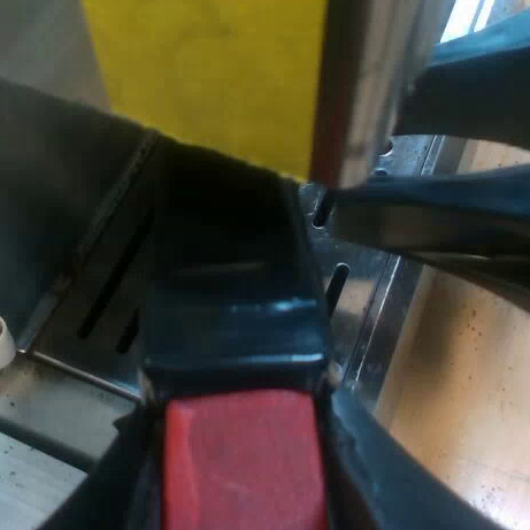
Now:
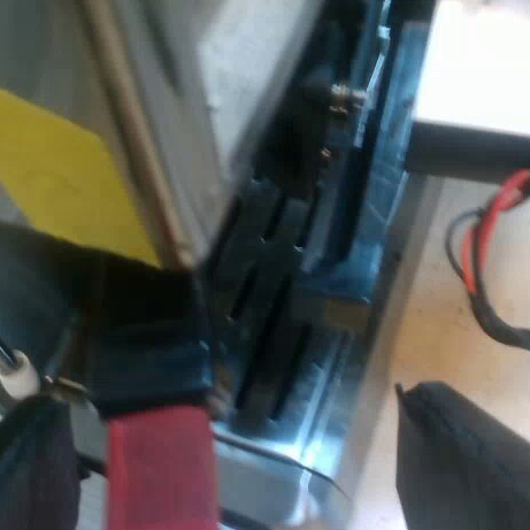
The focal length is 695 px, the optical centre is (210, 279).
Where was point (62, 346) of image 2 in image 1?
[40, 314]
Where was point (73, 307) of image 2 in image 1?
[55, 271]
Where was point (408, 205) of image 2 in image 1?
hidden
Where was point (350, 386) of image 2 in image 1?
[369, 388]
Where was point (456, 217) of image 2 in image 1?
hidden
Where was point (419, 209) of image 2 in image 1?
hidden
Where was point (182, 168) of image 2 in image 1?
[413, 10]
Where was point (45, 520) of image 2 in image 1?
on the gripper
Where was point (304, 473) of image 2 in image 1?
hidden
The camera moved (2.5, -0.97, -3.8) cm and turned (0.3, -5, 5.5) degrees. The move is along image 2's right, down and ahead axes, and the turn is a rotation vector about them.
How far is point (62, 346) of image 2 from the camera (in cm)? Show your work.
In image 1: (40, 314)
Lens distortion: small
Corrected for the turn = (40, 314) rotated by (-0.3, 5, -5.5) degrees = (107, 330)
Parallax in x = 107 - 62 = 45 px
Pixels from centre = 107 - 210 = -103 px
Depth = (focal length × move right - pixels from centre × move ahead) / parallax = (695 × 2.5 - (-103) × (-3.8)) / 45 = (1737.5 - 391.4) / 45 = 1346.1 / 45 = 29.9 cm
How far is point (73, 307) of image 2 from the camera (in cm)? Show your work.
In image 1: (55, 271)
Lens distortion: small
Corrected for the turn = (55, 271) rotated by (-0.3, 5, -5.5) degrees = (118, 287)
Parallax in x = 118 - 73 = 45 px
Pixels from centre = 118 - 210 = -92 px
Depth = (focal length × move right - pixels from centre × move ahead) / parallax = (695 × 2.5 - (-92) × (-3.8)) / 45 = (1737.5 - 349.6) / 45 = 1387.9 / 45 = 30.8 cm
